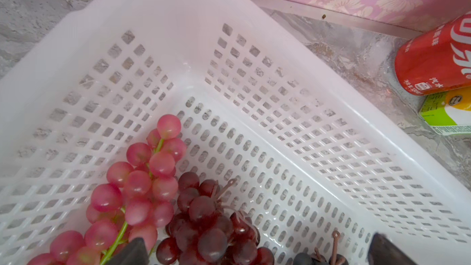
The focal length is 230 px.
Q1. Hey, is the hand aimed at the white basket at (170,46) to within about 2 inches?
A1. No

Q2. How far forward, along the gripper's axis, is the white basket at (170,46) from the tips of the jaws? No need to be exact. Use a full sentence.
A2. The forward offset of the white basket at (170,46) from the gripper's fingertips along the gripper's axis is 11 centimeters.

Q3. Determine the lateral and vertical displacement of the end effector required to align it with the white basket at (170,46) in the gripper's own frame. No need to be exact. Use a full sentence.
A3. The sideways and vertical offset from the gripper's axis to the white basket at (170,46) is 6 centimeters to the left and 6 centimeters up.

